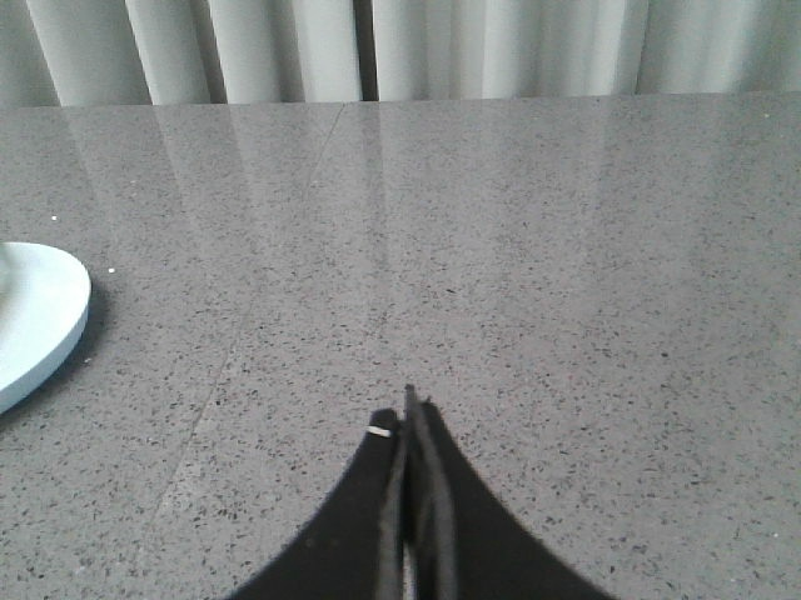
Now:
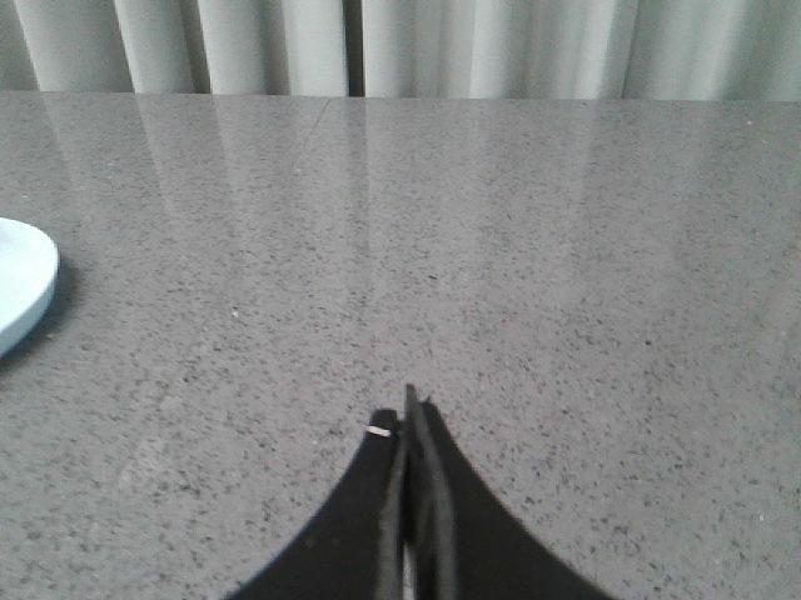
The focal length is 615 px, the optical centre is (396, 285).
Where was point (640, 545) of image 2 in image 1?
[657, 564]
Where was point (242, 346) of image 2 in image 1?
[269, 367]
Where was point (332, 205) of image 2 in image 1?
[350, 218]
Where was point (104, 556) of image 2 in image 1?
[152, 581]
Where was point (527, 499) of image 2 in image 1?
[548, 519]
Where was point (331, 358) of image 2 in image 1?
[354, 377]
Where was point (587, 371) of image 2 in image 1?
[605, 386]
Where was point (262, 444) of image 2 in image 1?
[292, 467]
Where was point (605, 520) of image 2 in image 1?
[623, 539]
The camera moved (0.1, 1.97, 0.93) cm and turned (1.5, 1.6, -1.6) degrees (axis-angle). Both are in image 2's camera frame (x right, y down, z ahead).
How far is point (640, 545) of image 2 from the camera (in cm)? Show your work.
Same point in image 1: (657, 564)
Lens distortion: small
Without the rotation = (657, 564) rotated by (-1.5, -1.6, 1.6) degrees = (632, 587)
Disparity in y = 587 − 545 = 42 px
Pixels from centre = 587 − 285 = 302 px
Depth = (focal length × move down − pixels from centre × move ahead) ÷ disparity = (615 × 1.97 − 302 × 0.93) ÷ 42 = (1211.55 − 280.86) ÷ 42 = 930.69 ÷ 42 = 22.2 cm
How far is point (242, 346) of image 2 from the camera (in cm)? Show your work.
Same point in image 1: (269, 367)
Lens distortion: small
Without the rotation = (269, 367) rotated by (-1.5, -1.6, 1.6) degrees = (248, 380)
Disparity in y = 380 − 346 = 34 px
Pixels from centre = 380 − 285 = 95 px
Depth = (focal length × move down − pixels from centre × move ahead) ÷ disparity = (615 × 1.97 − 95 × 0.93) ÷ 34 = (1211.55 − 88.35) ÷ 34 = 1123.2 ÷ 34 = 33.0 cm
